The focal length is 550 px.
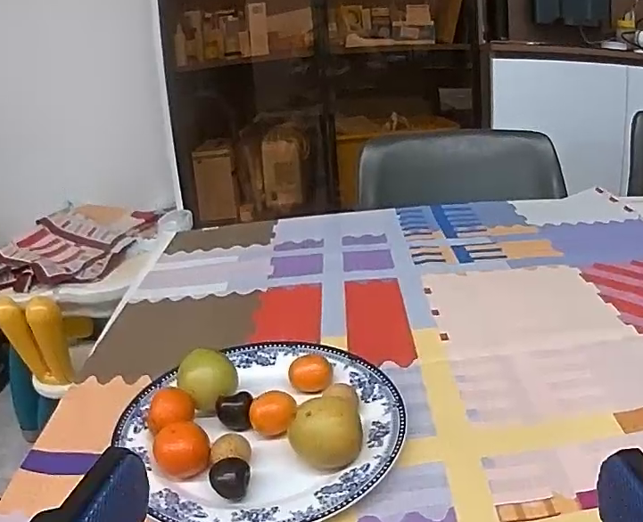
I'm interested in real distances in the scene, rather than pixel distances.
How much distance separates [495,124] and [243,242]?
82.2 centimetres

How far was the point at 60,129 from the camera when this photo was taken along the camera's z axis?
5.614 feet

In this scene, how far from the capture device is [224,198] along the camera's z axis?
5.160 feet

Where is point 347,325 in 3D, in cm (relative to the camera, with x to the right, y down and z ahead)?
(2.5, 6.3, 53.7)

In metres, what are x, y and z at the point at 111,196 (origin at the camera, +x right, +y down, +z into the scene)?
(-0.732, -0.230, 1.809)

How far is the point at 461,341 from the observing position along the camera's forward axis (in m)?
0.484

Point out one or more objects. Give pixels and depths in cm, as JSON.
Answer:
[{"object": "yellow-green pear", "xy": [326, 433], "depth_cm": 33.1}, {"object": "green apple", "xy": [206, 377], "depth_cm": 40.3}, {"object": "blue-and-white plate", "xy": [369, 457], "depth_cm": 34.4}]

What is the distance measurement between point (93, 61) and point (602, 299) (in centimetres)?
168.6

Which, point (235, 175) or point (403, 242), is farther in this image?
point (235, 175)

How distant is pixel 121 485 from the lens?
9.8 centimetres

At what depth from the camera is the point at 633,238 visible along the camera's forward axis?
2.226ft

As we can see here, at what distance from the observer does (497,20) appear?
4.765 ft

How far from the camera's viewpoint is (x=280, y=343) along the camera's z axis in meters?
0.486

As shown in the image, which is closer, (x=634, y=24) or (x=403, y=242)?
(x=403, y=242)

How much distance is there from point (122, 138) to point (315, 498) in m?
1.669

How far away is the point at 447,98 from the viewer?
1.503 metres

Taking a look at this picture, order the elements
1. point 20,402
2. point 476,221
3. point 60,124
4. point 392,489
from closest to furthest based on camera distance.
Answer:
point 392,489 → point 476,221 → point 20,402 → point 60,124

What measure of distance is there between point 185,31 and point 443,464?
1.400 m
